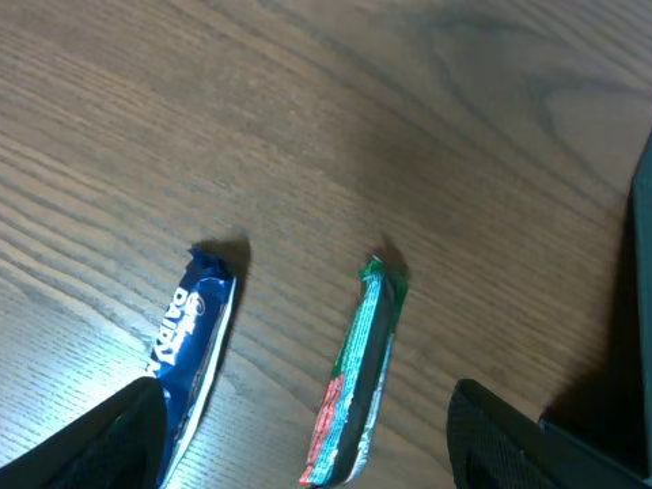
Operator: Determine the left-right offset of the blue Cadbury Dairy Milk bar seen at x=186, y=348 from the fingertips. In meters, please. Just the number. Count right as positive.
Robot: -0.063
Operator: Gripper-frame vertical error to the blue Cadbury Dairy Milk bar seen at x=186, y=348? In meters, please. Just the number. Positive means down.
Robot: 0.084
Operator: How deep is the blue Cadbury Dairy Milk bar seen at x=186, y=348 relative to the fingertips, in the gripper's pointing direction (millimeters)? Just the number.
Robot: 120
